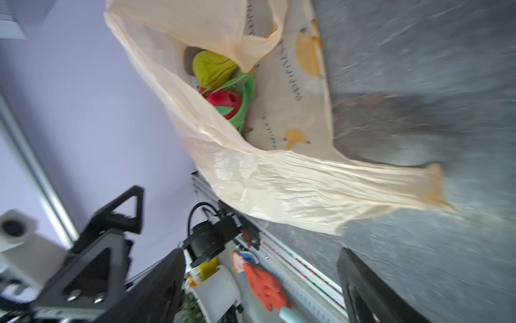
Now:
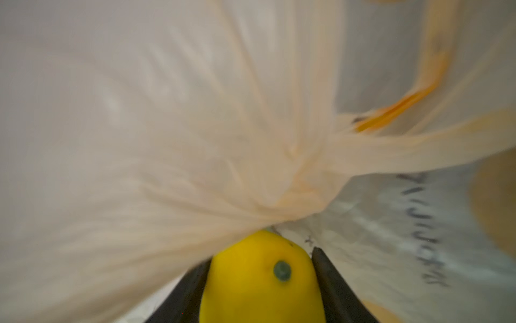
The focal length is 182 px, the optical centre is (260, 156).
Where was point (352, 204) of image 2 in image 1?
[273, 82]
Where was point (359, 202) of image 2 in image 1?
[274, 79]
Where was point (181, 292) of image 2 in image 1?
on the gripper
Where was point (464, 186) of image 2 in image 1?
[294, 53]
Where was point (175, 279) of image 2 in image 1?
[196, 147]
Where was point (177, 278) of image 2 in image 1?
[197, 145]
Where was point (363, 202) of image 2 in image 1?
[275, 78]
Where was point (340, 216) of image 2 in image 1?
[270, 91]
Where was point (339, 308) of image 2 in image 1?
on the gripper
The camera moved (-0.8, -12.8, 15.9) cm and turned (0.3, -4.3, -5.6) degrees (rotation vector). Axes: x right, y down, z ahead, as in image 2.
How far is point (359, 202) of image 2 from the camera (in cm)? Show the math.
Same point in image 1: (274, 79)
Lens distortion: small, but non-square pixels can throw off triangulation
Depth ≈ 11.0 cm
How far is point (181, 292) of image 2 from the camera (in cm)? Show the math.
Same point in image 1: it moves with the camera, so can't triangulate
Depth ≈ 6.5 cm
